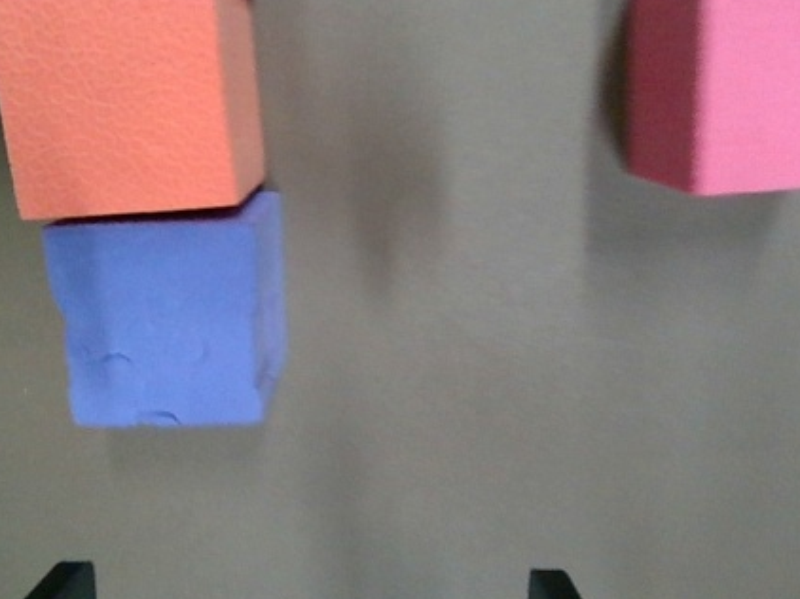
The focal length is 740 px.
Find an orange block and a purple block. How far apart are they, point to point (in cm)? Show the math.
Orange block: pixel (124, 69), depth ≈ 18.3 cm
Purple block: pixel (171, 300), depth ≈ 19.5 cm
Gap across the image ≈ 5.8 cm
Depth gap = 19.5 - 18.3 = 1.2 cm
Straight-line distance = √(gap across the image² + depth gap²) = √(5.8² + 1.2²) = 5.9 cm
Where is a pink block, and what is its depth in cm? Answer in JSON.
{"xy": [791, 65], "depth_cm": 18.1}
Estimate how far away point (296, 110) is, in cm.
24.4
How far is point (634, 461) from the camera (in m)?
0.280
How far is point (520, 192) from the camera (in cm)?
25.0
